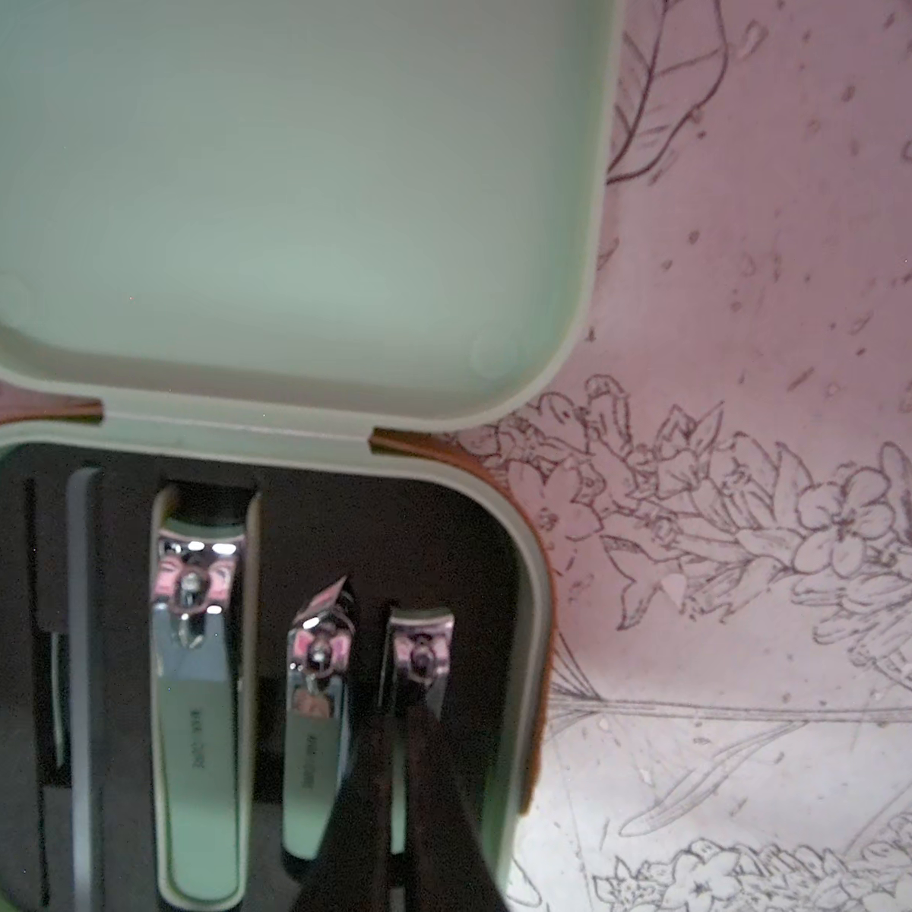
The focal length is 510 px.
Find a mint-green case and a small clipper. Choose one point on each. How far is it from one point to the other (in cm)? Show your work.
Mint-green case: at (249, 216), depth: about 9.0 cm
Small clipper: at (320, 638), depth: about 9.4 cm
Offset in the image plane: about 7.1 cm
Depth offset = 9.4 - 9.0 = 0.4 cm
Distance = sqrt(offset in the image plane^2 + depth offset^2) = sqrt(7.1^2 + 0.4^2) = 7.1 cm
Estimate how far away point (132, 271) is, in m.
0.090
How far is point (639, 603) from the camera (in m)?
0.108
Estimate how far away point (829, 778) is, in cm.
11.7
